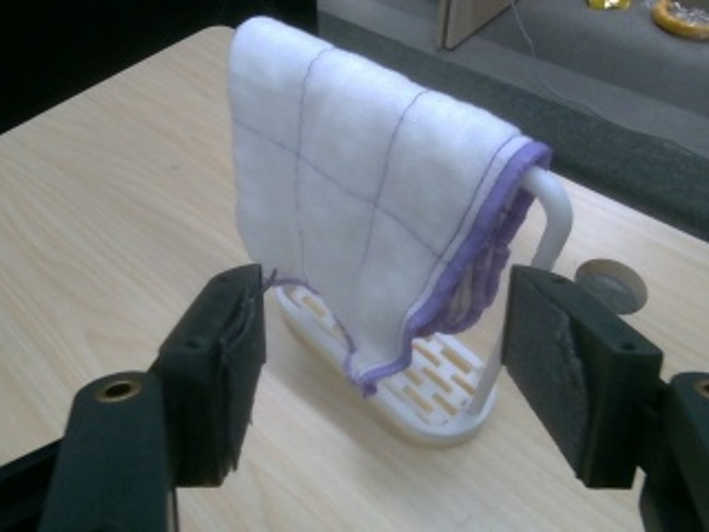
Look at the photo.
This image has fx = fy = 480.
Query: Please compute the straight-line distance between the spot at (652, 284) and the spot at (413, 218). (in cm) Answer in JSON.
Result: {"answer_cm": 27}
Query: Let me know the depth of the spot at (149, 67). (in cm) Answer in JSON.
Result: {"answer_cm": 55}
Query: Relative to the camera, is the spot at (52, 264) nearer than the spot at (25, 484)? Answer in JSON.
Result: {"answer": false}
